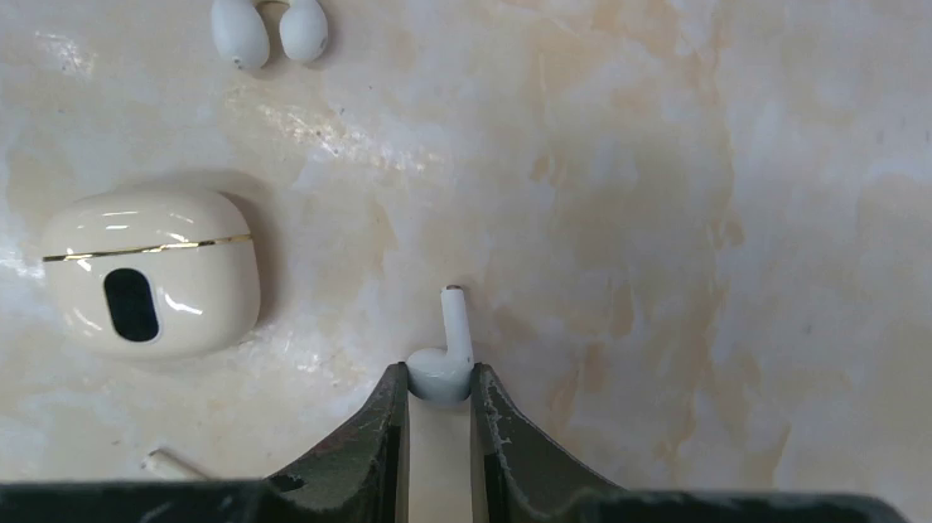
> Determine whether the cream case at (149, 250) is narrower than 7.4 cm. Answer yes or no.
yes
